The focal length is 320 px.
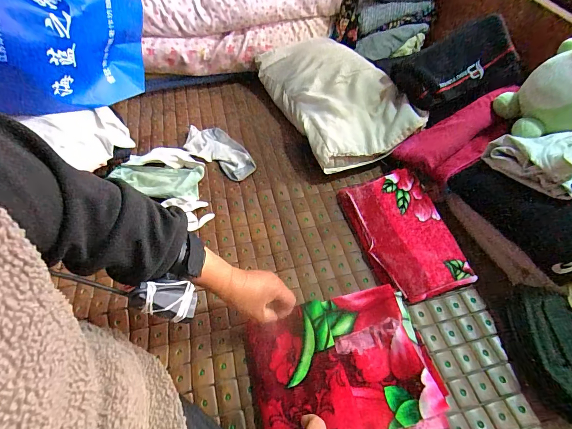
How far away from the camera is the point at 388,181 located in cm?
61.6

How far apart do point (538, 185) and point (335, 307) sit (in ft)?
1.15

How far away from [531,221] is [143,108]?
0.89 metres

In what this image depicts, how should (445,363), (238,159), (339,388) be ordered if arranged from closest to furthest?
1. (339,388)
2. (445,363)
3. (238,159)

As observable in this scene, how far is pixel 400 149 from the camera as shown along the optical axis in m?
0.66

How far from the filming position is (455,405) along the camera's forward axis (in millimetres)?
435

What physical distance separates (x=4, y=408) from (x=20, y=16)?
1.916 ft

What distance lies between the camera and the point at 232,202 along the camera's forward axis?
2.106 feet

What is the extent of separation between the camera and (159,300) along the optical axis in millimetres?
348

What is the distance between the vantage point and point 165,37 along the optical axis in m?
0.76

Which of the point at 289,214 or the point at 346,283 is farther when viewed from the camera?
the point at 289,214

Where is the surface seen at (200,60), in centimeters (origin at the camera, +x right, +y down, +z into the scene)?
(-21.9, -39.5, 82.2)

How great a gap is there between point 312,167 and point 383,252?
24.5cm

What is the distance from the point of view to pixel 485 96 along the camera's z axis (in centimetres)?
60.8

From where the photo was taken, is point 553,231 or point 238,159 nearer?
point 553,231

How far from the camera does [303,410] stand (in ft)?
1.34

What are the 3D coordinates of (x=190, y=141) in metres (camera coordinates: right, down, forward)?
(-0.228, -0.172, 0.759)

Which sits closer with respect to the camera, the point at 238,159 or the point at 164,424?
the point at 164,424

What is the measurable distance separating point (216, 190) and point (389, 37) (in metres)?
0.68

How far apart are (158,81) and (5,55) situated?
0.40 m

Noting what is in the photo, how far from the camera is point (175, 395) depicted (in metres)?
0.35

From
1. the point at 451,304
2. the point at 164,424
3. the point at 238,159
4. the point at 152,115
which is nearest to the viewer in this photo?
the point at 164,424

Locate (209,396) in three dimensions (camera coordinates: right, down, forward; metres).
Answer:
(-0.105, 0.250, 0.439)
